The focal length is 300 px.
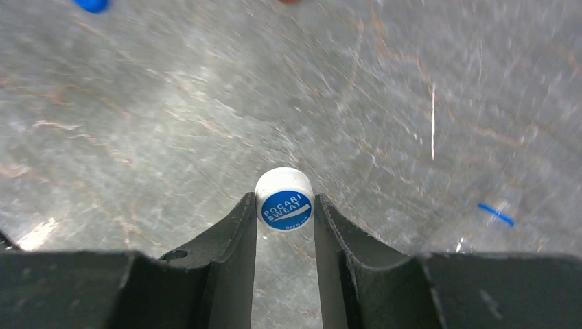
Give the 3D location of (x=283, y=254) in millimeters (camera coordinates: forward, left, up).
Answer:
(290, 6, -87)

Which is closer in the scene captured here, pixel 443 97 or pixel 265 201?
pixel 265 201

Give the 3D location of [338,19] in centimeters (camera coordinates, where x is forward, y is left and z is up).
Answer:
(26.7, -4.4, 13.2)

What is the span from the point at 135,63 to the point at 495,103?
0.34 m

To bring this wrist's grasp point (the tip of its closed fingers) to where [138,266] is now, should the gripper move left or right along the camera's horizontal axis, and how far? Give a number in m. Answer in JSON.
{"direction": "left", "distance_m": 0.016}

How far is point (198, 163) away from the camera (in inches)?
11.12

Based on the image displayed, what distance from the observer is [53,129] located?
0.911 ft

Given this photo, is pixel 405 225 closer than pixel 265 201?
No

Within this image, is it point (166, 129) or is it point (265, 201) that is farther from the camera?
point (166, 129)

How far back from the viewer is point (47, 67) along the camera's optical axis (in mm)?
271

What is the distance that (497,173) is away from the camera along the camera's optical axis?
286 mm

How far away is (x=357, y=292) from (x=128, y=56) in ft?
1.00

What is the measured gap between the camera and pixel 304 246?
8.1 cm

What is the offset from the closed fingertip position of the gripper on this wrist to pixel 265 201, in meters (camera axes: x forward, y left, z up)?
(-0.012, 0.010, 0.000)

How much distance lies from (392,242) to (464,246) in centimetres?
7.2

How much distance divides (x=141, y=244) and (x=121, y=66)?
0.560 ft

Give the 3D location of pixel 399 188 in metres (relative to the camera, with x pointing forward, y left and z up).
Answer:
(0.287, -0.106, -0.022)

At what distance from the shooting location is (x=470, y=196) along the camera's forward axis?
0.29 meters

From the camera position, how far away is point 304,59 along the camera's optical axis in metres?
0.27

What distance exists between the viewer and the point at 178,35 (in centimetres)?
26.8

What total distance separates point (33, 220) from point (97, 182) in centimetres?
7.6

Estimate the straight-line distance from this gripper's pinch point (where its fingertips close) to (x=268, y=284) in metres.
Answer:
0.09

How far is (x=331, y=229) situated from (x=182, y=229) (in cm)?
23.2

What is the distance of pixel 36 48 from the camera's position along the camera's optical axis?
0.27 meters

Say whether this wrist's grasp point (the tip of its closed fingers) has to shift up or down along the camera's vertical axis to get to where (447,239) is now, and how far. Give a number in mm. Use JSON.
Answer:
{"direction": "down", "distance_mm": 57}
